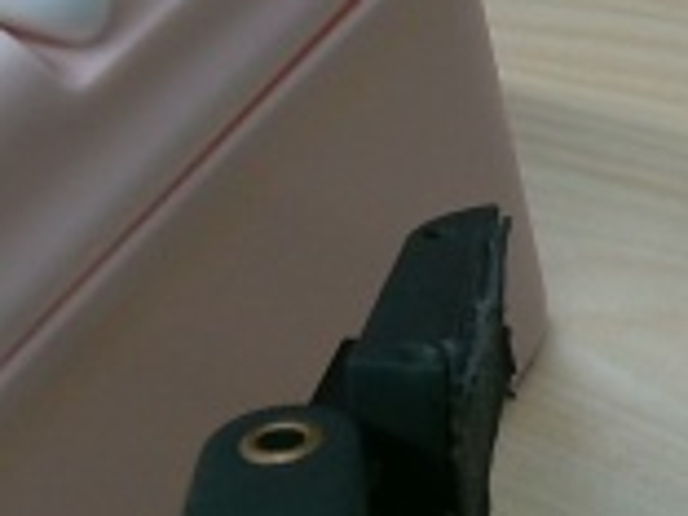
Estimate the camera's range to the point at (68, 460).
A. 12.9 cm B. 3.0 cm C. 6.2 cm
A
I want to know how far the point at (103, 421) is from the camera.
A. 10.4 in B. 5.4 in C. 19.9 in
B
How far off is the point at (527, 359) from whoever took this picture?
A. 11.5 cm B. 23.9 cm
B
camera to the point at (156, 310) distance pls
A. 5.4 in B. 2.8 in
A
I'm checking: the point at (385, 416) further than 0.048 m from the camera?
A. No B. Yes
B
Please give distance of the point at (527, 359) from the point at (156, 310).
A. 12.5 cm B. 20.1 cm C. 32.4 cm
A
